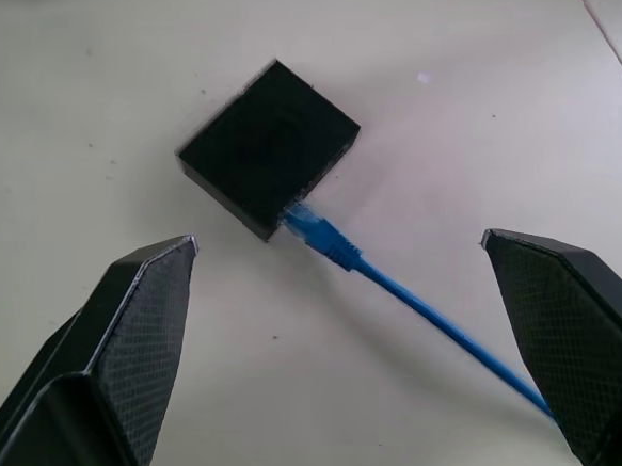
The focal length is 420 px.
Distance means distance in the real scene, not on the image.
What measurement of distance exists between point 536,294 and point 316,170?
3.50 inches

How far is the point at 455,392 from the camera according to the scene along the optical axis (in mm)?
151

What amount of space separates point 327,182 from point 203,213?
5.0cm

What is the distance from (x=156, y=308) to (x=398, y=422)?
10.6 centimetres

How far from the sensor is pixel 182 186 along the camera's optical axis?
0.161 m

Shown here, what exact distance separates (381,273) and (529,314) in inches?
3.01

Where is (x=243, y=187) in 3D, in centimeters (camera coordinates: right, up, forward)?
(-2.4, 1.6, 14.8)

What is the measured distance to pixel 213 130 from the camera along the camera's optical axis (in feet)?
0.501

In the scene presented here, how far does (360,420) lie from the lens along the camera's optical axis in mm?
147

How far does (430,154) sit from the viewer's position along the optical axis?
0.175m

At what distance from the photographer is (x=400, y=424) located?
14.8 cm

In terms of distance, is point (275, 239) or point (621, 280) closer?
point (621, 280)

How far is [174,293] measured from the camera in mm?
85

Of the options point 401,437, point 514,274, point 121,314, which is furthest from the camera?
point 401,437

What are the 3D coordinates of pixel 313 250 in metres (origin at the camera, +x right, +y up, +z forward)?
(0.001, -0.006, 0.160)

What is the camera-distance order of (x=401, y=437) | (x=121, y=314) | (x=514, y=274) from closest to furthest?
(x=121, y=314)
(x=514, y=274)
(x=401, y=437)

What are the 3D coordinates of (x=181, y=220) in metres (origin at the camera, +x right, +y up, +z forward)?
(-0.048, 0.005, 0.157)

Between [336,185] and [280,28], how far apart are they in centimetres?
7.6

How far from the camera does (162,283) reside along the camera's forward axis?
8.0 cm

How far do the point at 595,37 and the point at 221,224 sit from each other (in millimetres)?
200

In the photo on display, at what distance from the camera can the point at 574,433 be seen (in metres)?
0.072

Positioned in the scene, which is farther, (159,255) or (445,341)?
(445,341)

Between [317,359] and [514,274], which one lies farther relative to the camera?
[317,359]
